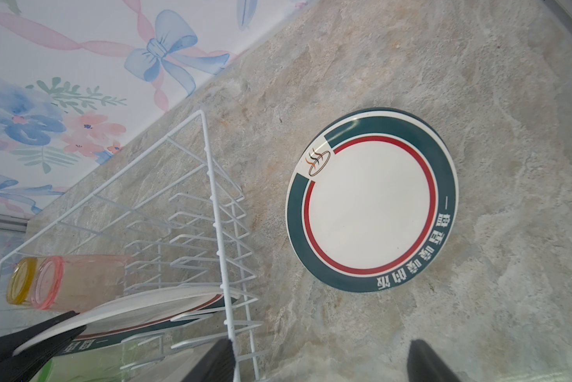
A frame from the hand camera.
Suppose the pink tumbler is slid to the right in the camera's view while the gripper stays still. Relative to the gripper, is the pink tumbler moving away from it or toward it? toward it
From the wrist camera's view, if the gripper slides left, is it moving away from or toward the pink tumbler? toward
